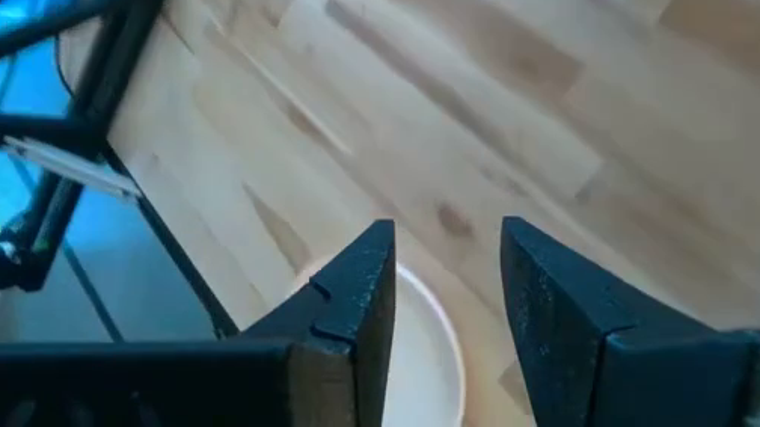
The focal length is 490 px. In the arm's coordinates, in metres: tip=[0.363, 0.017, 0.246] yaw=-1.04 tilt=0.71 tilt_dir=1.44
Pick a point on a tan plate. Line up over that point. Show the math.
Tan plate: pixel (425, 380)
Going straight down, the gripper lands at: (636, 201)
Offset right in the image ~ -0.158 m
Offset up in the image ~ -0.149 m
Image right, in the arm's axes = (cos(yaw), sin(yaw)) = (cos(-1.04), sin(-1.04)) = (0.506, -0.862)
Image up, in the arm's axes = (-sin(yaw), cos(yaw)) = (0.862, 0.506)
Move = offset right * image right + offset up * image up = -0.158 * (0.506, -0.862) + (-0.149) * (0.862, 0.506) = (-0.208, 0.061) m
Goal = tip + move = (0.363, 0.017) + (-0.208, 0.061) = (0.155, 0.078) m
Distance to move = sqrt((-0.208)**2 + 0.061**2) = 0.217 m
Already lined up (within 0.02 m)? 0.217 >= 0.02, so no
